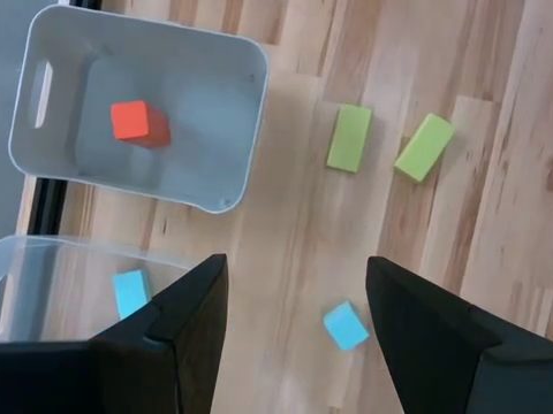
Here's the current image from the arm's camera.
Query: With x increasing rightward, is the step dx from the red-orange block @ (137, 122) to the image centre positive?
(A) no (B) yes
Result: B
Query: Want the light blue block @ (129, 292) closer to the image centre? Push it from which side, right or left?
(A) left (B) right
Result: A
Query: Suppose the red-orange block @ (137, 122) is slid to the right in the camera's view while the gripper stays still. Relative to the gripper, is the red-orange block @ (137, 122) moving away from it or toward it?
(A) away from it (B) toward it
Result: B
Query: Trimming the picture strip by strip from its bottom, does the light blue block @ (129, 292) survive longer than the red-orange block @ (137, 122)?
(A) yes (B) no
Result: B
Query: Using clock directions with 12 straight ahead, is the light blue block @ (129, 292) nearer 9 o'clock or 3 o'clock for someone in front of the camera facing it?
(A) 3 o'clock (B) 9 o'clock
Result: A
